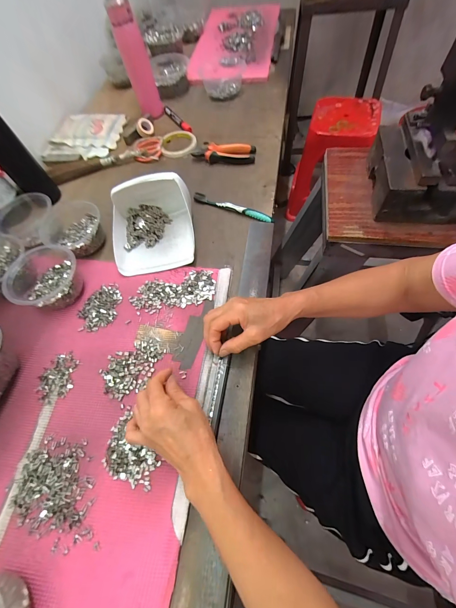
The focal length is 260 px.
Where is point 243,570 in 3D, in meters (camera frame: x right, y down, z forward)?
(0.015, 0.251, 0.240)

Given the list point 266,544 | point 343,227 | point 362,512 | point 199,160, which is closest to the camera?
point 266,544

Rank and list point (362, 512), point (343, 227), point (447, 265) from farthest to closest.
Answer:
1. point (343, 227)
2. point (362, 512)
3. point (447, 265)

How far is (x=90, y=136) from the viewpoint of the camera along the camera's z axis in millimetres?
698

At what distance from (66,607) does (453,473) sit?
0.415 m

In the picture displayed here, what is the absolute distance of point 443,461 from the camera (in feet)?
0.739

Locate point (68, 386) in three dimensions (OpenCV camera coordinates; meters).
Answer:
(-0.240, 0.124, 0.394)

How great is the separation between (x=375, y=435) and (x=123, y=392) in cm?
38.0

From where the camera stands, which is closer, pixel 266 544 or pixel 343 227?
pixel 266 544

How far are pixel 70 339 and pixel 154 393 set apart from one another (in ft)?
0.712

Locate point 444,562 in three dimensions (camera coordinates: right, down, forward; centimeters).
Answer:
(18.4, 22.0, 21.3)

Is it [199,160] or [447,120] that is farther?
[199,160]

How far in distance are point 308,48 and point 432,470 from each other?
1.719 meters

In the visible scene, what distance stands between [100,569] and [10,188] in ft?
2.241

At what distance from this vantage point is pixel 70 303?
46.3 cm

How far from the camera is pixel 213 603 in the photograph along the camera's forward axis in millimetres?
277

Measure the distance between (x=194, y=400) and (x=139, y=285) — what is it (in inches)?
9.58

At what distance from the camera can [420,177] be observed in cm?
47.4

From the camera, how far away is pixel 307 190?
1.278 metres

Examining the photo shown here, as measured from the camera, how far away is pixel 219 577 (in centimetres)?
28.8

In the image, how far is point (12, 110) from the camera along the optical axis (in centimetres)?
62.7

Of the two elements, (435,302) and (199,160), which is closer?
(435,302)

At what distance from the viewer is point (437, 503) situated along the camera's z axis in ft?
0.715
